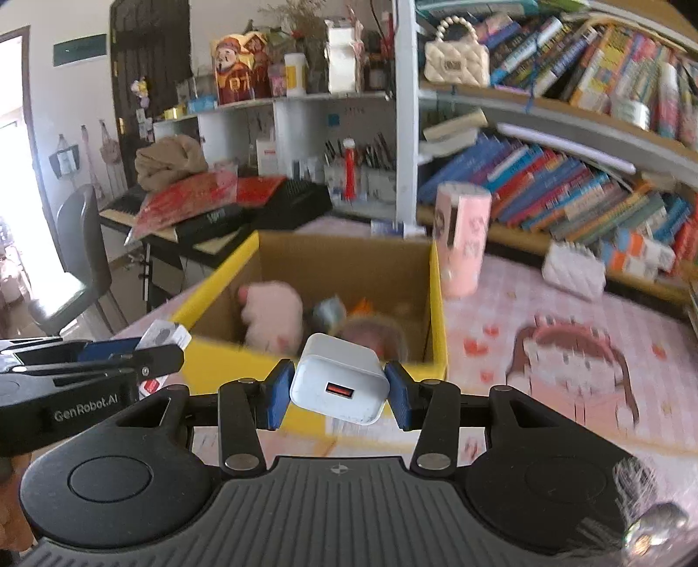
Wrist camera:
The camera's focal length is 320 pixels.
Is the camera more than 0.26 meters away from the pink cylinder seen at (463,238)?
Yes
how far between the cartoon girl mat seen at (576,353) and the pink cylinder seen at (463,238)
~0.234 meters
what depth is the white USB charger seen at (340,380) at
~0.117 meters
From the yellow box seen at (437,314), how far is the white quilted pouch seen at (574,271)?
~0.368 meters
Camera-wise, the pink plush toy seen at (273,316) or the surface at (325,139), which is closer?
The pink plush toy seen at (273,316)
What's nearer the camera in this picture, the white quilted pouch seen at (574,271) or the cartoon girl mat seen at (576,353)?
The cartoon girl mat
